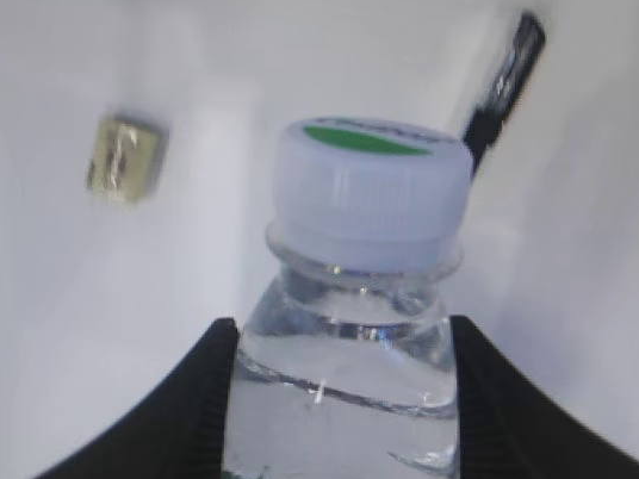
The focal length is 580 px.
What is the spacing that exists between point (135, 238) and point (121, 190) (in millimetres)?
27

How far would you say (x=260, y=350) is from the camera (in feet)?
0.34

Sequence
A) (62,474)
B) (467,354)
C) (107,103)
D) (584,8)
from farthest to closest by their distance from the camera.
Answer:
(107,103), (584,8), (467,354), (62,474)

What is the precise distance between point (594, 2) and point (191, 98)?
0.16 m

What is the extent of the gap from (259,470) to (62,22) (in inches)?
8.09

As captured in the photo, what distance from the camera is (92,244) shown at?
0.861ft

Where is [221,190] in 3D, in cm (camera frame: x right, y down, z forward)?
(-4.1, -2.1, 24.7)

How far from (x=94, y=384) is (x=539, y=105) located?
9.12 inches

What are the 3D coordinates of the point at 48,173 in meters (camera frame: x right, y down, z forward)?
(-0.116, -0.029, 0.256)

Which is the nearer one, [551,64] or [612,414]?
[551,64]

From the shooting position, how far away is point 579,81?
21.5 cm

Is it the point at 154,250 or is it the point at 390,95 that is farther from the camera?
the point at 154,250

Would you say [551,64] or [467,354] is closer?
[467,354]

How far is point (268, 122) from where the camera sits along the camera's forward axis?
9.30 inches

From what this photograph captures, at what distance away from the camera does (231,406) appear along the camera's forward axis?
101mm

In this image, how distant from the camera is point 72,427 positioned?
0.29 metres

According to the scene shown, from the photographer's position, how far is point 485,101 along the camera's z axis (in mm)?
216

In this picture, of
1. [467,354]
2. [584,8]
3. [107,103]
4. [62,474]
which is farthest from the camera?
[107,103]

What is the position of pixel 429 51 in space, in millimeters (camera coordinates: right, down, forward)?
(42, -72, 220)

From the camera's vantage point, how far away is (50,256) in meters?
0.27

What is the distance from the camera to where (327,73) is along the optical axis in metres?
0.23

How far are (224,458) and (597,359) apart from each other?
0.20 meters

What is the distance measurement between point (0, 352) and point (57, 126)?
0.11 m
